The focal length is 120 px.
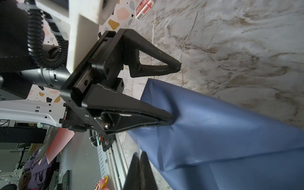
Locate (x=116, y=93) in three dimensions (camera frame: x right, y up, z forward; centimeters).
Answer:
(-3.2, 0.2, 10.6)

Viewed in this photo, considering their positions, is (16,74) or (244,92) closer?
(16,74)

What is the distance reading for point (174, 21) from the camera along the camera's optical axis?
13.70 inches

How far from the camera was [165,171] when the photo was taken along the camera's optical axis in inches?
4.31

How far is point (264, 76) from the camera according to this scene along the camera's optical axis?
193mm

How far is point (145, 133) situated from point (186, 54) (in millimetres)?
218

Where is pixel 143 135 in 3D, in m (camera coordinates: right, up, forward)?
(-0.011, -0.041, 0.139)

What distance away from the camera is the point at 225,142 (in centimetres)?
8.7

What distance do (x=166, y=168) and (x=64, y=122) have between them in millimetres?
349

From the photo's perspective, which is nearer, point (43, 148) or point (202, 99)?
point (202, 99)

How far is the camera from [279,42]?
0.191 metres

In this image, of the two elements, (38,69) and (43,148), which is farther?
(43,148)

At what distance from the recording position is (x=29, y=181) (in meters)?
0.843

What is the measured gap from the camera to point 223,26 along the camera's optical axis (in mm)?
250

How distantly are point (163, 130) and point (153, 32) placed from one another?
36.2 centimetres

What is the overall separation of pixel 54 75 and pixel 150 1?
1.455 feet

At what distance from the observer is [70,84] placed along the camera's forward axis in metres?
0.103
